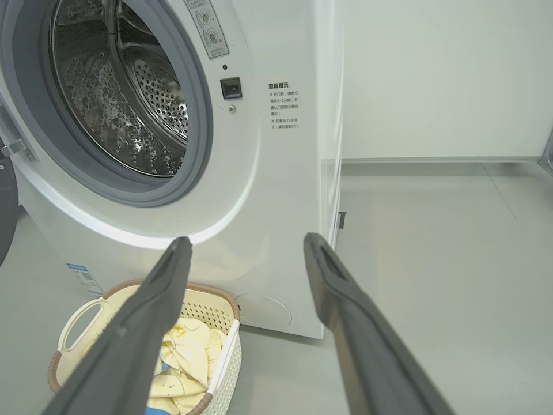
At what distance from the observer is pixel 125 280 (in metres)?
0.583

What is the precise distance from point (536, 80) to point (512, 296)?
0.562 metres

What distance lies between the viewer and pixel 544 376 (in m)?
0.475

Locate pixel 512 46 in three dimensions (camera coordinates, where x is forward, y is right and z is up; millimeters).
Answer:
(731, 580, 396)

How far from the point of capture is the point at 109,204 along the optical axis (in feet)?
1.587

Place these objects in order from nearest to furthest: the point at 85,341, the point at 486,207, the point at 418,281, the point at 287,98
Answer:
the point at 287,98 < the point at 85,341 < the point at 418,281 < the point at 486,207

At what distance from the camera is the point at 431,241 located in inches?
29.33

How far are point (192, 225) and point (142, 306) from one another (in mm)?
396

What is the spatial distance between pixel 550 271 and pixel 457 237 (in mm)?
181

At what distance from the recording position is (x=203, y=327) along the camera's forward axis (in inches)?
20.47

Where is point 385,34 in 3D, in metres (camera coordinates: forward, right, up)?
(0.759, 0.281, 0.448)

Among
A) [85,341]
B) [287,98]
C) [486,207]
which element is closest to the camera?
[287,98]

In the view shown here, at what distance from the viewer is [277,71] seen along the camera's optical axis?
274 mm

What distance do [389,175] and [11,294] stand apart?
1227 millimetres

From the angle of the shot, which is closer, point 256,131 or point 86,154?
point 256,131

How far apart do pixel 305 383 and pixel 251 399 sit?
95 millimetres

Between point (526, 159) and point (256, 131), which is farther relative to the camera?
point (526, 159)

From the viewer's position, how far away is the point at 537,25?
698 mm

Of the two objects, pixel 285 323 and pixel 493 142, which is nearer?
pixel 285 323

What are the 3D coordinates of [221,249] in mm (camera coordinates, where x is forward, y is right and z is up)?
(446, -87, -66)

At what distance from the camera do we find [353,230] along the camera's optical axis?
0.816 metres

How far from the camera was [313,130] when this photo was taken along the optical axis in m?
0.302

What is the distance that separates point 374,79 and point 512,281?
59.0 cm
